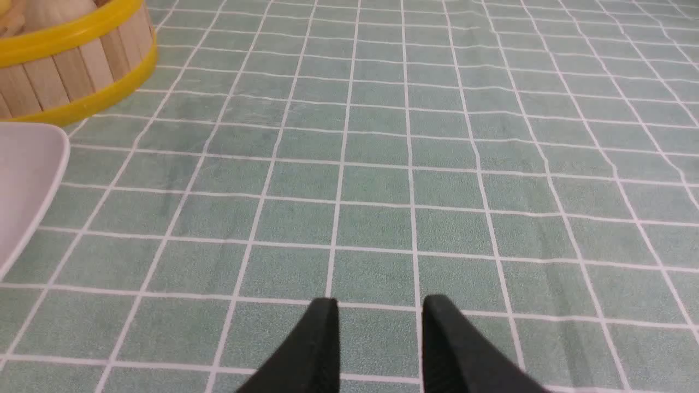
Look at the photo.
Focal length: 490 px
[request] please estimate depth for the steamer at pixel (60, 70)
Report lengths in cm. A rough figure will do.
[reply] about 35 cm
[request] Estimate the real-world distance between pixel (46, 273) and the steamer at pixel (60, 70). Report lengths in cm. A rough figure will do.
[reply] about 16 cm
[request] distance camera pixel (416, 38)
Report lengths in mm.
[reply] about 513 mm
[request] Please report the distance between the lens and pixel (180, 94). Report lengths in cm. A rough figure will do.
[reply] about 41 cm
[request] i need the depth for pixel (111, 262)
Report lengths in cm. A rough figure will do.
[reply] about 28 cm
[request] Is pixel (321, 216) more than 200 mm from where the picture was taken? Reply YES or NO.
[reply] YES
